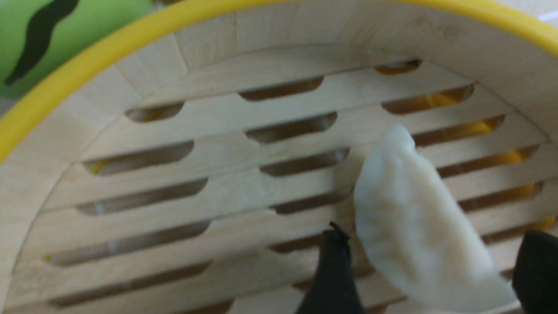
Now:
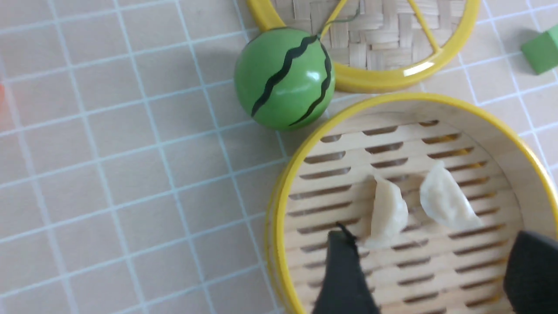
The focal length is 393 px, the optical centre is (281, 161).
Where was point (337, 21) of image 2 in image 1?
out of view
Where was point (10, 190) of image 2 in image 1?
out of view
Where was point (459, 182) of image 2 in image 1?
[472, 197]
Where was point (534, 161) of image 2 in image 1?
out of view
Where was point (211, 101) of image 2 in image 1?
out of view
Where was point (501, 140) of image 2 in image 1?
out of view
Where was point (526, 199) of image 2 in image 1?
out of view
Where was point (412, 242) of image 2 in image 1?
out of view
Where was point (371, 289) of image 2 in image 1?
on the gripper
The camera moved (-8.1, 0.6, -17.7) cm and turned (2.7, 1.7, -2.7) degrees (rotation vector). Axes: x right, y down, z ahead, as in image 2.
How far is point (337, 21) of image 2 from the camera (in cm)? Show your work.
Match in image 1: out of view, so can't triangulate
Depth ≈ 32.8 cm
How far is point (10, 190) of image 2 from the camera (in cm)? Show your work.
Match in image 1: out of view, so can't triangulate
Depth ≈ 29.0 cm
